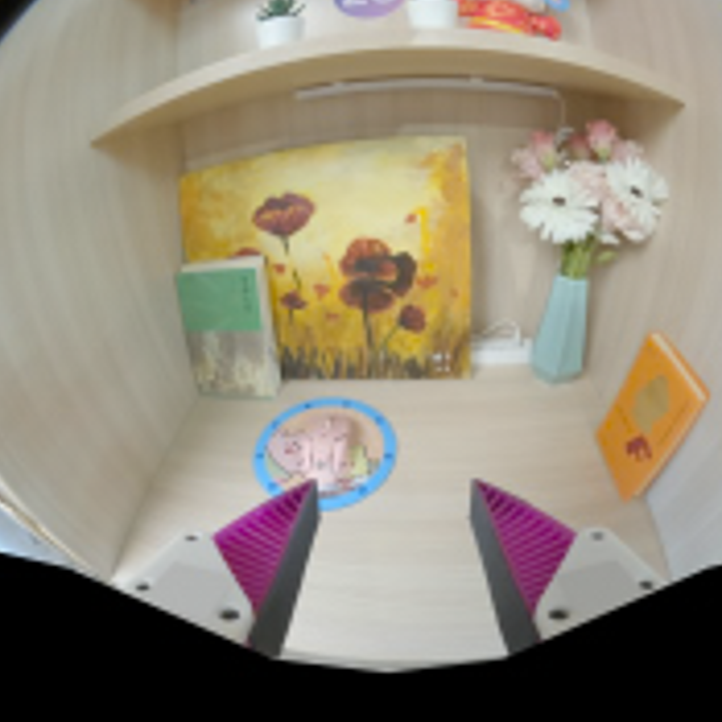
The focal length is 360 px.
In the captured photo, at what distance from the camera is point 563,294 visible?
0.472 m

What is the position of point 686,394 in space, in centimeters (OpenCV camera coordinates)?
(34.3, 4.1, 26.2)

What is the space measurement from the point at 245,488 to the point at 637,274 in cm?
64.3

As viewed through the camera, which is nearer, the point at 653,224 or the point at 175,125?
the point at 653,224

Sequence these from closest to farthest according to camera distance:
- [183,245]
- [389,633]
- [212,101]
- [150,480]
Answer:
[389,633], [212,101], [150,480], [183,245]

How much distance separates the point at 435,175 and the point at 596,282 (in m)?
0.339

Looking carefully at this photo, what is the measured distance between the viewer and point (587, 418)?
0.494 m

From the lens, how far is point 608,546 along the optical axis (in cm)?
7.8

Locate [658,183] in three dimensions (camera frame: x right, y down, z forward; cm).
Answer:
(36.5, -21.8, 28.7)

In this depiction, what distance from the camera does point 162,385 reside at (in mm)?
551

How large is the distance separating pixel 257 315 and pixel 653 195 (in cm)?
61.2

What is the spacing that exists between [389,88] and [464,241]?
0.906 feet

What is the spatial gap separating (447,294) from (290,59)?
408 millimetres

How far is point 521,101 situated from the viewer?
0.417m

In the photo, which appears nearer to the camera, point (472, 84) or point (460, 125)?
point (472, 84)

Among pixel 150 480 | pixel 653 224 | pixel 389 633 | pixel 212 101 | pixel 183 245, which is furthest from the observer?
pixel 183 245

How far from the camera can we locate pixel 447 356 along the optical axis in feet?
1.941

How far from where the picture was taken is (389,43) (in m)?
0.230

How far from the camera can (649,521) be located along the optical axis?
0.323 metres

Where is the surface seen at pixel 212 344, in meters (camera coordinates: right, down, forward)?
(-0.266, -0.027, 0.608)

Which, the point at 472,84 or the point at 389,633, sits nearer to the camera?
the point at 389,633

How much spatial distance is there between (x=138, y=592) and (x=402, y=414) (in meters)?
0.519

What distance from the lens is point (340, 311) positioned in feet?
1.934
